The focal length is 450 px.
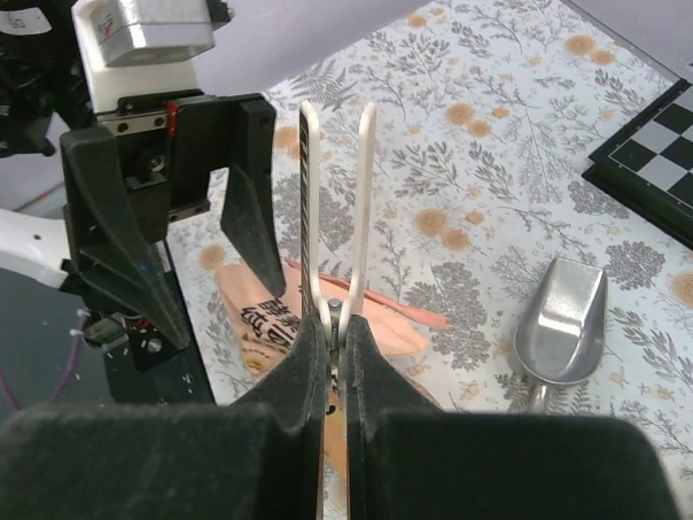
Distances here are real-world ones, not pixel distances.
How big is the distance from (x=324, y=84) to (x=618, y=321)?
0.55 metres

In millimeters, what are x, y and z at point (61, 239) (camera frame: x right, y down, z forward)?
(-311, -22, 485)

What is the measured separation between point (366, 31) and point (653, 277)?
620 millimetres

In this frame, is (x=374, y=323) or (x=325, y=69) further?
(x=325, y=69)

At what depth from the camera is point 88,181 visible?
213 mm

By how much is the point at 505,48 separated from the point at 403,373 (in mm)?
512

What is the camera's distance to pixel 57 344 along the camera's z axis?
627mm

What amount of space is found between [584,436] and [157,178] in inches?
10.87

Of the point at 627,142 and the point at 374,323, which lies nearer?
the point at 374,323

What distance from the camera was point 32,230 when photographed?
471 mm

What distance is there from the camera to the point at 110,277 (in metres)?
0.26

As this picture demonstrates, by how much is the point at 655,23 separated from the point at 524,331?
0.46 metres

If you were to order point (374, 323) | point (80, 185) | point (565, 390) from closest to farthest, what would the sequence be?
1. point (80, 185)
2. point (374, 323)
3. point (565, 390)

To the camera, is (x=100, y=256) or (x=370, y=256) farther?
(x=370, y=256)

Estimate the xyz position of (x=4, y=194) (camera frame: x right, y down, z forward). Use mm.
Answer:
(-579, -110, 752)

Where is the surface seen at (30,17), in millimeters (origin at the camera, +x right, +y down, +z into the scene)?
(-164, -126, 233)

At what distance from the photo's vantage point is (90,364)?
599mm

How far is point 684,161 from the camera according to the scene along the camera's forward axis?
494mm

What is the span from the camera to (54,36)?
0.24 metres

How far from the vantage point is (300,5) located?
0.73 metres

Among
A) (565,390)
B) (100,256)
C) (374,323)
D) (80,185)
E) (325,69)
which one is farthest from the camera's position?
(325,69)

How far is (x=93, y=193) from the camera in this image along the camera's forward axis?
21.7 cm

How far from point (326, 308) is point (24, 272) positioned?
472 mm
